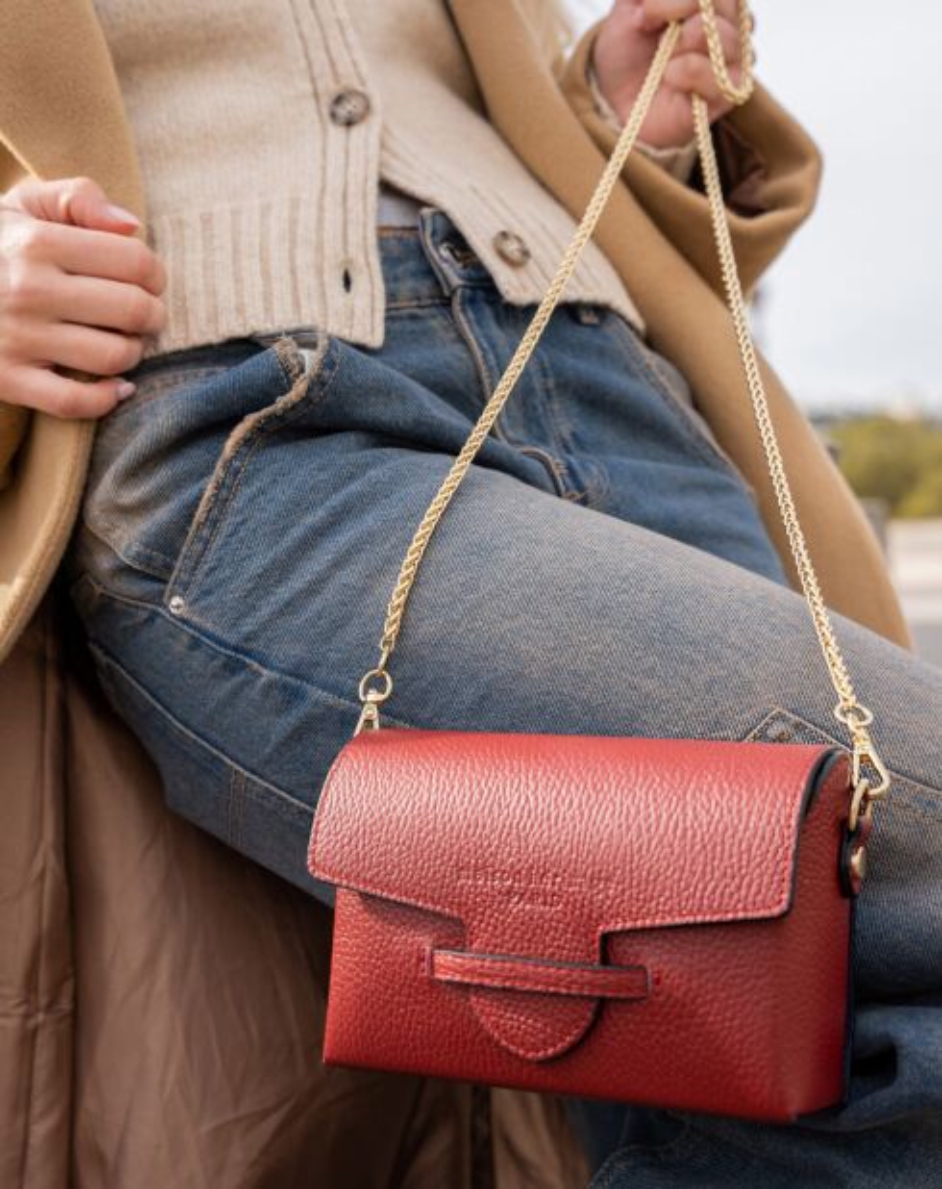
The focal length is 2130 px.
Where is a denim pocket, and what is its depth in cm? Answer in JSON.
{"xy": [248, 474], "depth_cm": 88.9}
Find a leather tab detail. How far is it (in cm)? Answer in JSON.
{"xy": [541, 976], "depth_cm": 76.7}
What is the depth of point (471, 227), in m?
0.998
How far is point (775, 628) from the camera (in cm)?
85.1
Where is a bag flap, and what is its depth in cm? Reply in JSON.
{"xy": [566, 843], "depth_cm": 76.9}
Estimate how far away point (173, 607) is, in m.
0.890
